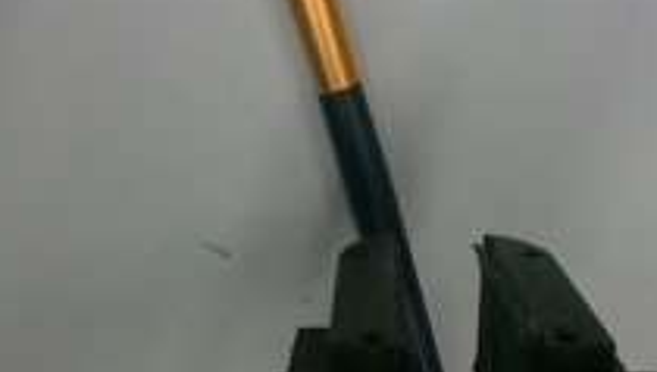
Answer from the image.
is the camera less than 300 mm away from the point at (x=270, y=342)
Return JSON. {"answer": true}
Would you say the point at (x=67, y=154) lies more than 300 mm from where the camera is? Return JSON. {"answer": false}
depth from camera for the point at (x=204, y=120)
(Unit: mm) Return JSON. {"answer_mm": 117}
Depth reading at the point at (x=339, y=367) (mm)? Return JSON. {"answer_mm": 73}
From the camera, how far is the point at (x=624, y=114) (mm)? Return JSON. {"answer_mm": 123}
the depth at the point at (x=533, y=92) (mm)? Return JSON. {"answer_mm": 121}
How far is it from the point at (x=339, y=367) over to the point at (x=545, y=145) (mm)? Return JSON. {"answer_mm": 70}
